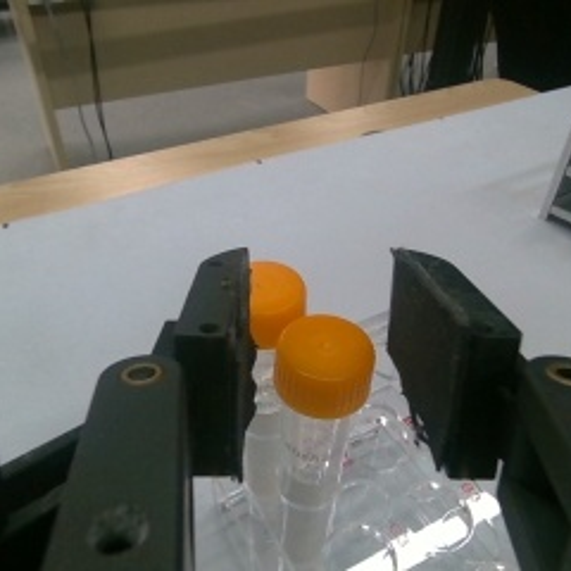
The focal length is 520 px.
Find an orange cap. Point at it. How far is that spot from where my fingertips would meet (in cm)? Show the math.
Where the fingertips would meet: at (314, 295), depth: about 11.2 cm
Orange cap: at (327, 348), depth: about 10.5 cm
Forward = object depth - fingertip depth = 10.5 - 11.2 = -0.7 cm
Right of the fingertips: about 0.2 cm
Down from the fingertips: about 1.1 cm
Straight-line distance = sqrt(forward^2 + right^2 + down^2) = sqrt((-0.7)^2 + 0.2^2 + 1.1^2) = 1.3 cm
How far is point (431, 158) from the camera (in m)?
0.437
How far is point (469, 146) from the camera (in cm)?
45.6
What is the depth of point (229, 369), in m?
0.078
